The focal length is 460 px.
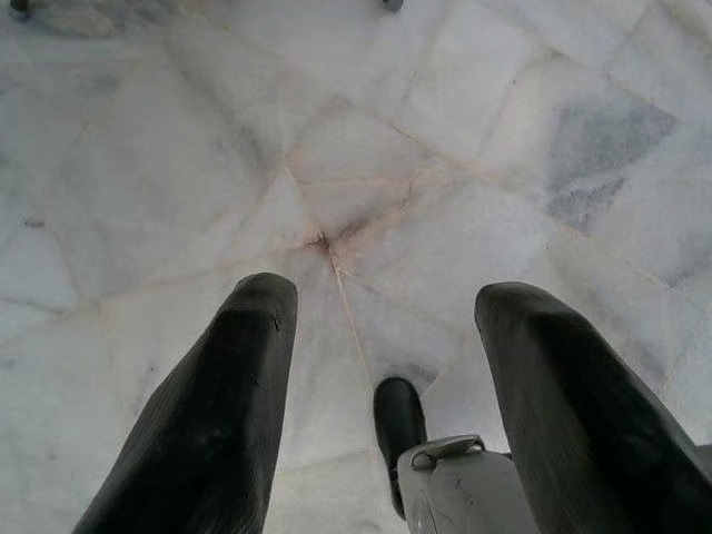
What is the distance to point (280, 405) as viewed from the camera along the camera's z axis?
0.268 feet

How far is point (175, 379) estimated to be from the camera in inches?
2.49

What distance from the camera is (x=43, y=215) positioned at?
695 millimetres

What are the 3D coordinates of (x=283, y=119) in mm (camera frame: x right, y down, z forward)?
(-126, -232, 712)

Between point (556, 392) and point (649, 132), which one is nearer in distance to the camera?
point (556, 392)

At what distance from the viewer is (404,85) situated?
2.355 feet

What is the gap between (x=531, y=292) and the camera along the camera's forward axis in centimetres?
8.9

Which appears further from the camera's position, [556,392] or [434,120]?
[434,120]

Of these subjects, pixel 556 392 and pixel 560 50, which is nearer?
pixel 556 392

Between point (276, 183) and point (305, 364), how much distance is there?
0.278 metres

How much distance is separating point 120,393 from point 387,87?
61.5cm

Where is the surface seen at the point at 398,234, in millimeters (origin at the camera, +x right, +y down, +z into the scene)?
(53, -50, 685)

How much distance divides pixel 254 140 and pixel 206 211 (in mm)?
134

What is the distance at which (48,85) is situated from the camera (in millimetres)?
759

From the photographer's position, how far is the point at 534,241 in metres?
0.686

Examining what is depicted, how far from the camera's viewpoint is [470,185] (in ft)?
2.284

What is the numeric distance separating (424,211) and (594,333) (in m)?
0.628

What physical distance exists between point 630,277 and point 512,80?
0.355m

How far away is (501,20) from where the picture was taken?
0.733 meters

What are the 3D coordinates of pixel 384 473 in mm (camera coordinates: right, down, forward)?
(29, 291, 640)

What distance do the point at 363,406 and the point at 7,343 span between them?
0.528 metres
